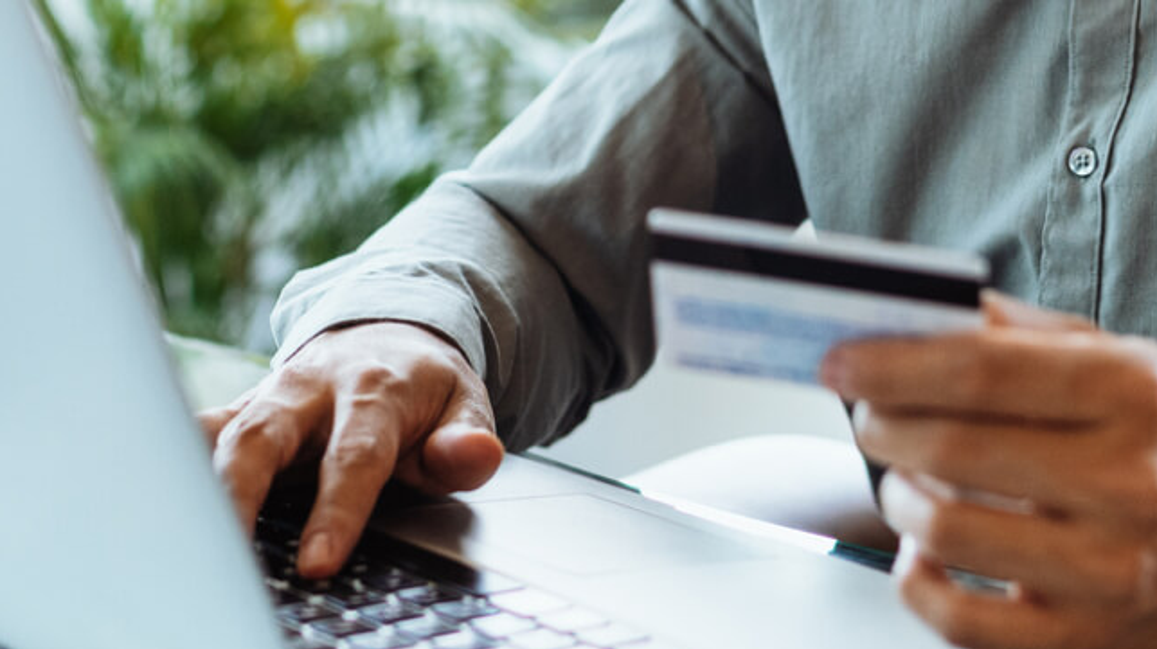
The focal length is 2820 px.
viewer distance to the credit card: 0.70 meters
sensor-to-spot at (1111, 151) distance: 1.28 meters
estimated 3D distance, the spot at (1046, 141) to the credit card seen at (796, 292): 0.67 meters
camera depth of the spot at (1066, 106): 1.31 meters
